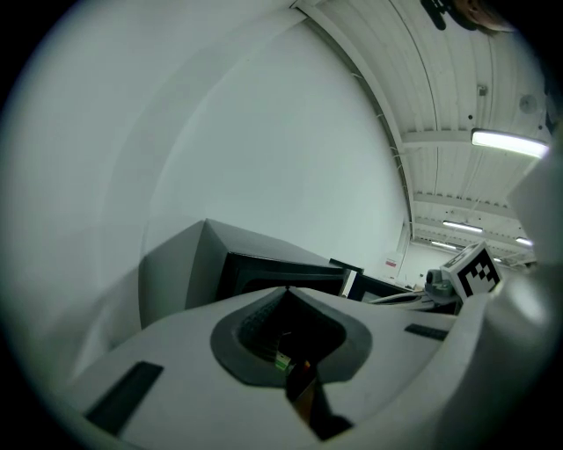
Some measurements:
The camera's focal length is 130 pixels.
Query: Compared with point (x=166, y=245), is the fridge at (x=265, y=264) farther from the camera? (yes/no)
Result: no
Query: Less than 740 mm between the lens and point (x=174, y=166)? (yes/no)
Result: yes
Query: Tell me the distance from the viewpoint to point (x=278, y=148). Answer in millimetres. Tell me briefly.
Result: It's about 545 mm away.
